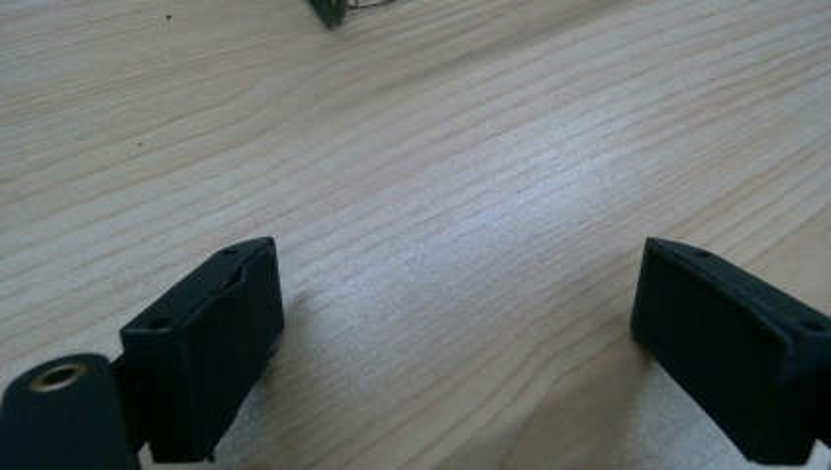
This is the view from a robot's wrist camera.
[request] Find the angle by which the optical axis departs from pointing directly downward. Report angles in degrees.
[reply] 28 degrees
